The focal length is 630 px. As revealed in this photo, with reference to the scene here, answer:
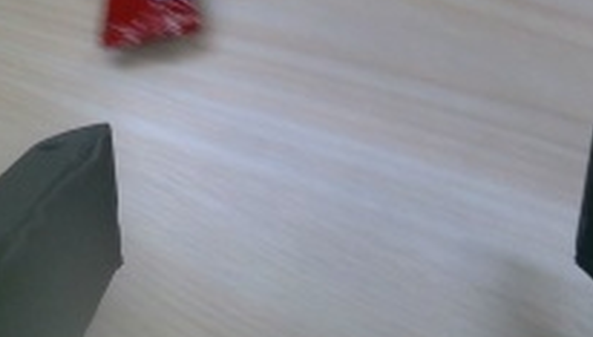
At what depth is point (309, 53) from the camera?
15.7cm

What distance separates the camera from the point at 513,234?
0.133m

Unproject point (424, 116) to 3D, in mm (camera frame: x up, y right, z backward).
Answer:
(12, 30, -146)

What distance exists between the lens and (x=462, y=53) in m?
0.151

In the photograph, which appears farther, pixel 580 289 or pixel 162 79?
pixel 162 79

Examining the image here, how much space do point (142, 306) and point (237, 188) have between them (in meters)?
0.033

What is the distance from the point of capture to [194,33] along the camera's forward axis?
0.162 meters

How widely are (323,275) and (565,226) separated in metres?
0.052

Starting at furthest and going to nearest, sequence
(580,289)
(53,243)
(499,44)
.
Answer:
(499,44) > (580,289) > (53,243)

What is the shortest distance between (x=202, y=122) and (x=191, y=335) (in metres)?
0.050

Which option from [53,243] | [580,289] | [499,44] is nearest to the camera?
[53,243]

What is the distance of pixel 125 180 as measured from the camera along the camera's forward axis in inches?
5.90

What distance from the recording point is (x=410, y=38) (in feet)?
0.507

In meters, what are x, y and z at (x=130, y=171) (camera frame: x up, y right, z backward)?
(-0.001, -0.040, -0.150)

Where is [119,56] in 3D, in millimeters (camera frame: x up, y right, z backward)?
(30, -47, -164)

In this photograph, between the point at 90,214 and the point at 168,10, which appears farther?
the point at 168,10

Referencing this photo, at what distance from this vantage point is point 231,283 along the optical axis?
137mm

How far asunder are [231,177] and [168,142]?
0.062 feet

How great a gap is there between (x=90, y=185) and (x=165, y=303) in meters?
0.057

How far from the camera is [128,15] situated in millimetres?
157

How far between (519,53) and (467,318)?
0.064 metres

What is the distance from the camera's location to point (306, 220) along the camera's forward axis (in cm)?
14.0
